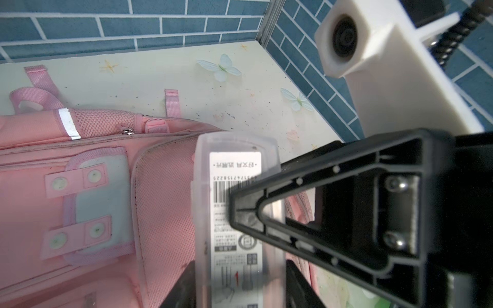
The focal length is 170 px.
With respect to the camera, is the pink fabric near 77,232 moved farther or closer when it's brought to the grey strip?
farther
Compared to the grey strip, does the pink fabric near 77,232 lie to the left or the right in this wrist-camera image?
left
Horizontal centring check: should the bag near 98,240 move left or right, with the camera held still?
right
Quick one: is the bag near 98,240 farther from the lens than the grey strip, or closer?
closer
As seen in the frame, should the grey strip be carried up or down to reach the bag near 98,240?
down
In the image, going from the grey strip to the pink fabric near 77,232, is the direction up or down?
down
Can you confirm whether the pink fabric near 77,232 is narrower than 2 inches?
yep
